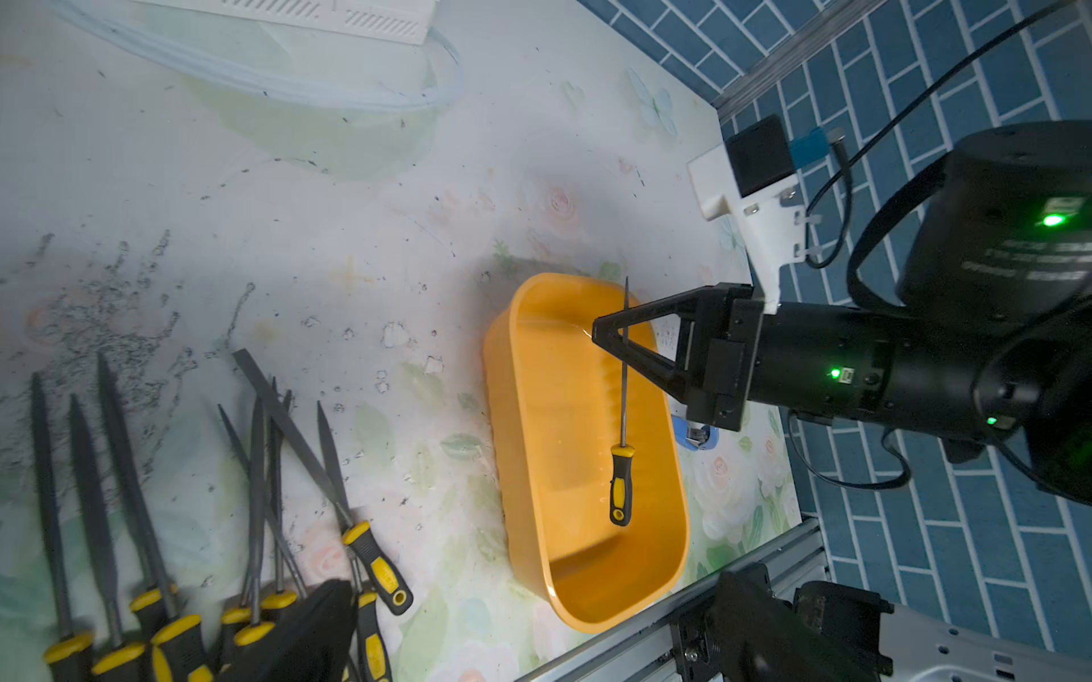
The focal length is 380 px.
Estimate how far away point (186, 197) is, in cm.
22.5
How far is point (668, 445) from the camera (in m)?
0.34
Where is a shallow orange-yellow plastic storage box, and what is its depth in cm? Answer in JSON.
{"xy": [589, 564], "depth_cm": 33.9}
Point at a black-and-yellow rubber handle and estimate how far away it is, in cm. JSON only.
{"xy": [623, 450], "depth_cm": 29.0}
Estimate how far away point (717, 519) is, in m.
0.47
